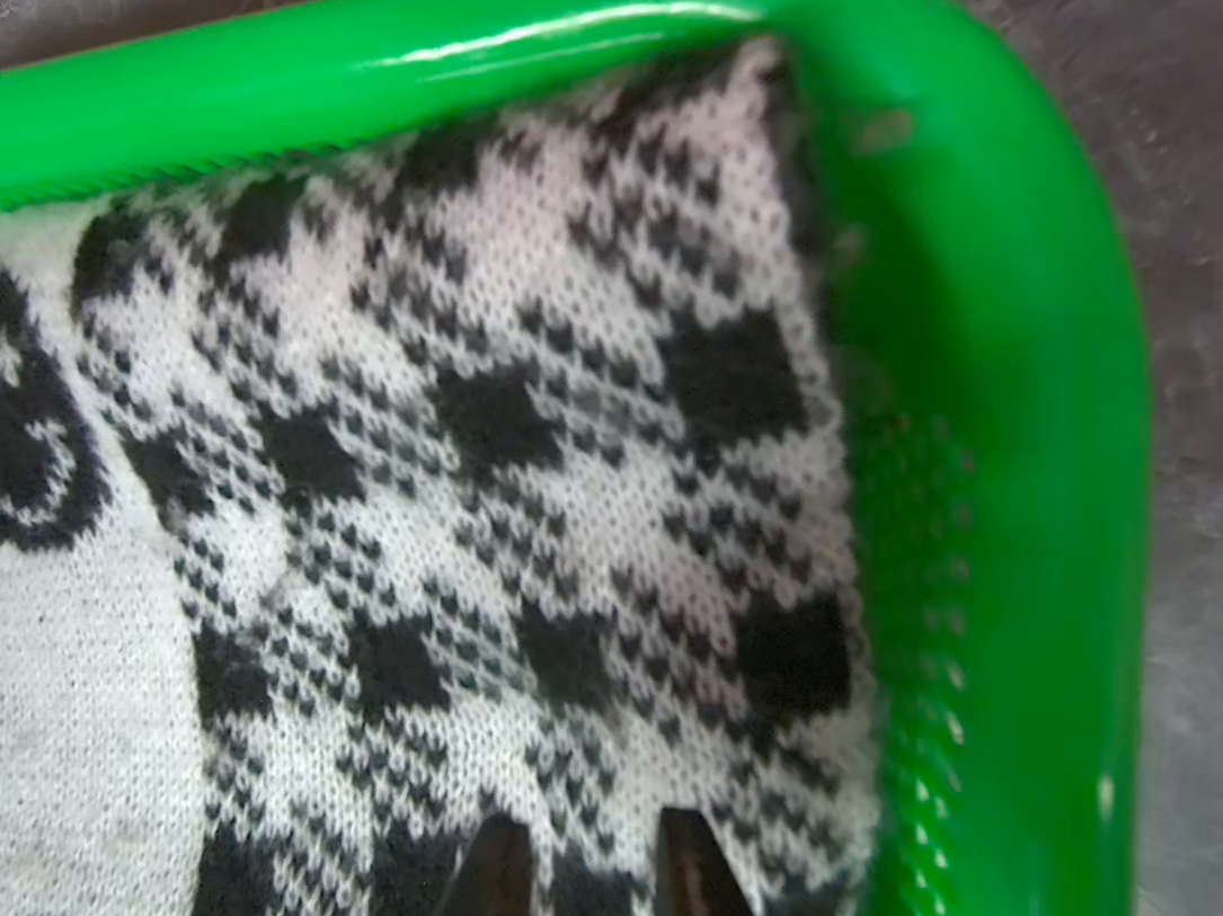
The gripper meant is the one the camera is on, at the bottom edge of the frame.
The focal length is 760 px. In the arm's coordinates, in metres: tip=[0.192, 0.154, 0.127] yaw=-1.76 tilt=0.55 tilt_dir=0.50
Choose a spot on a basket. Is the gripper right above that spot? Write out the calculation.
Basket: pixel (990, 335)
Spot straight below the gripper: (588, 863)
Error right in the image ≈ 0.046 m
Error up in the image ≈ 0.062 m
Image right, in the arm's axes = (cos(yaw), sin(yaw)) = (cos(-1.76), sin(-1.76)) = (-0.188, -0.982)
Image up, in the arm's axes = (-sin(yaw), cos(yaw)) = (0.982, -0.188)
Move = error right * image right + error up * image up = 0.046 * (-0.188, -0.982) + 0.062 * (0.982, -0.188) = (0.052, -0.057) m
New position = tip + move = (0.192, 0.154) + (0.052, -0.057) = (0.244, 0.097) m
Length of the move = sqrt(0.052^2 + (-0.057)^2) = 0.077 m
Lined up (within 0.02 m)? 0.077 >= 0.02, so no
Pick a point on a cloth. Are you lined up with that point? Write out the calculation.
Cloth: pixel (313, 494)
Spot straight below the gripper: (588, 863)
Error right in the image ≈ -0.067 m
Error up in the image ≈ 0.036 m
Image right, in the arm's axes = (cos(yaw), sin(yaw)) = (cos(-1.76), sin(-1.76)) = (-0.188, -0.982)
Image up, in the arm's axes = (-sin(yaw), cos(yaw)) = (0.982, -0.188)
Move = error right * image right + error up * image up = -0.067 * (-0.188, -0.982) + 0.036 * (0.982, -0.188) = (0.048, 0.059) m
New position = tip + move = (0.192, 0.154) + (0.048, 0.059) = (0.240, 0.213) m
Length of the move = sqrt(0.048^2 + 0.059^2) = 0.076 m
Lined up (within 0.02 m)? 0.076 >= 0.02, so no
